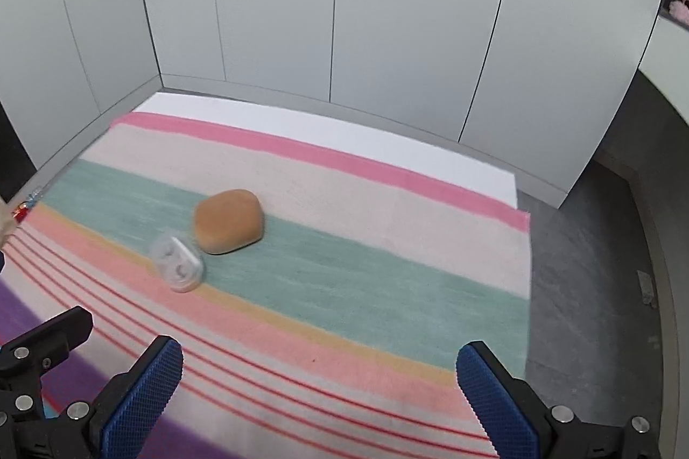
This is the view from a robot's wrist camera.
Is the tan rounded sponge neither left of the centre nor in the exact middle of the photo?
[A] no [B] yes
A
If this photo were mirrored left to right, would the tan rounded sponge end up on the left half?
[A] yes [B] no
B
